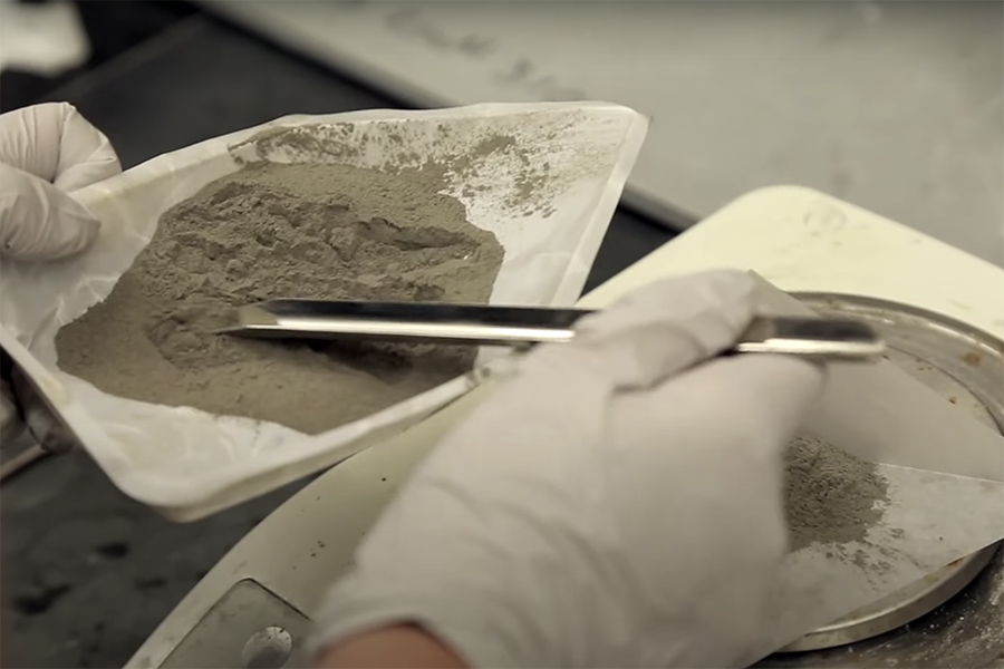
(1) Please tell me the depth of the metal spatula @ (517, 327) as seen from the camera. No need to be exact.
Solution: It's roughly 17 inches from the lens.
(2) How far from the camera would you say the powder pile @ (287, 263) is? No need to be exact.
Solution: The powder pile @ (287, 263) sits about 19 inches away.
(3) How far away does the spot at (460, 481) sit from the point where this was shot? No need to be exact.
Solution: The depth is 16 inches.
